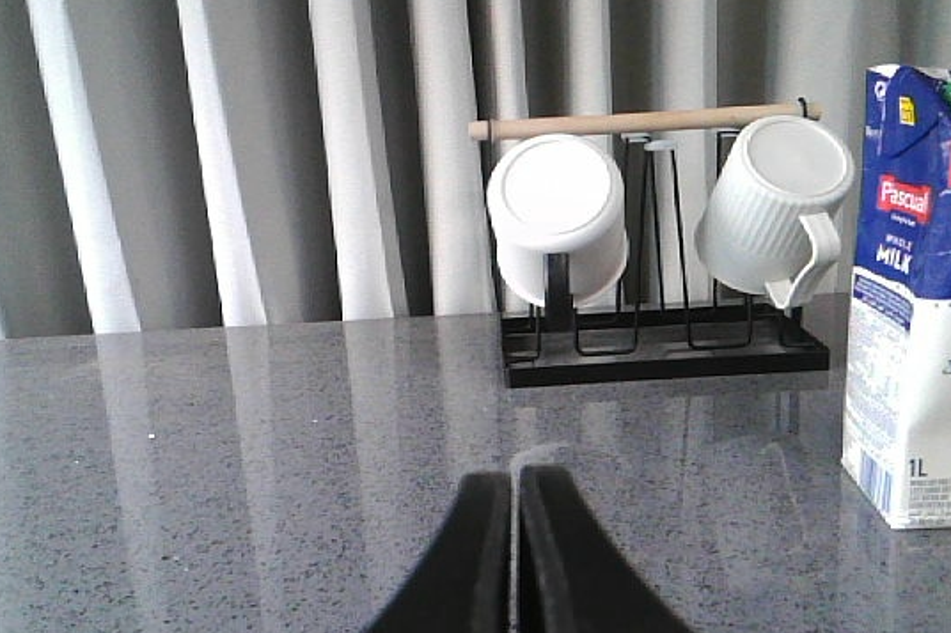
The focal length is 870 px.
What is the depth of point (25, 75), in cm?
76.0
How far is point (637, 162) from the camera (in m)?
0.75
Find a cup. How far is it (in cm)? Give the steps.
Location: (769, 242)
Edges: (745, 291), (818, 124)
Size in pixels = sqrt((818 - 745)^2 + (291 - 124)^2) = 182 px
Real size: about 11.8 cm
Distance = focal length * real size / size in pixels = 870 * 11.8 / 182 = 56.4 cm
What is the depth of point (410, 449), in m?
0.51
